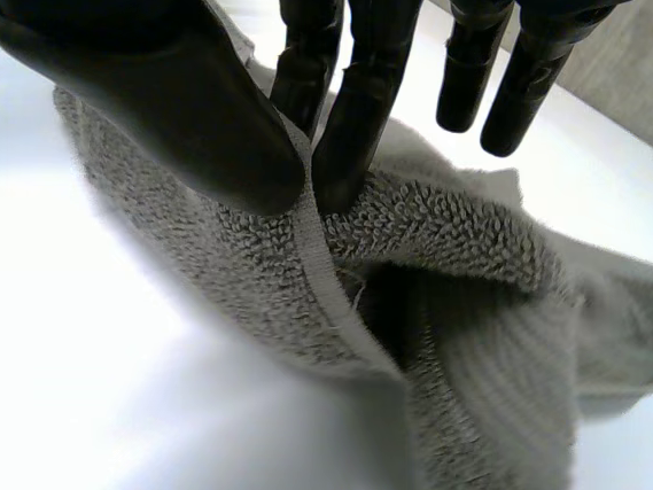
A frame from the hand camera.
Measured from the camera, the farther of point x=48, y=168 and point x=189, y=352 is point x=48, y=168.
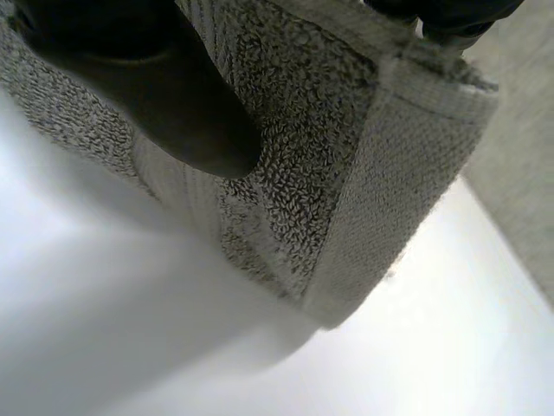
Measured from the camera, the farther of point x=505, y=304 and point x=427, y=251 is point x=505, y=304.
